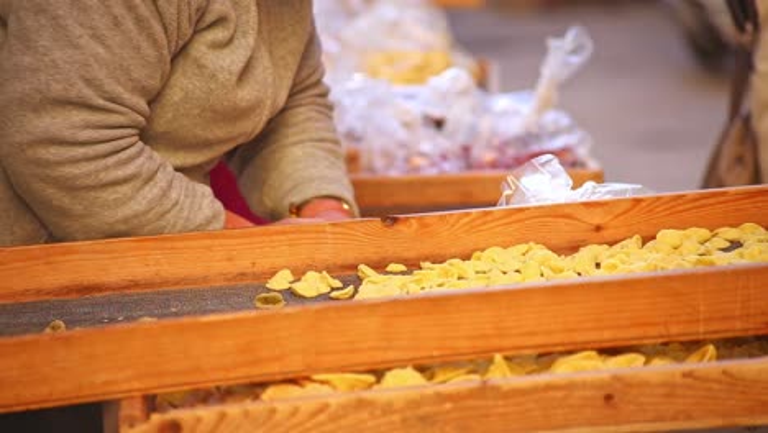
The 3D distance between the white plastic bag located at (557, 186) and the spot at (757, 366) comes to 0.52 meters.
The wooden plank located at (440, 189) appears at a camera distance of 3.39 meters.
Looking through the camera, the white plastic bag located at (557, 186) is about 2.74 meters away.
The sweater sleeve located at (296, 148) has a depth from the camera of 2.95 meters.
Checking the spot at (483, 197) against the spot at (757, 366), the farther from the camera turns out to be the spot at (483, 197).
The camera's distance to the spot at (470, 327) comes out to 2.35 meters.
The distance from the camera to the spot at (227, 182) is 3.01 meters.
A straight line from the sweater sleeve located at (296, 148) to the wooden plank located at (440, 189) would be 0.51 meters long.
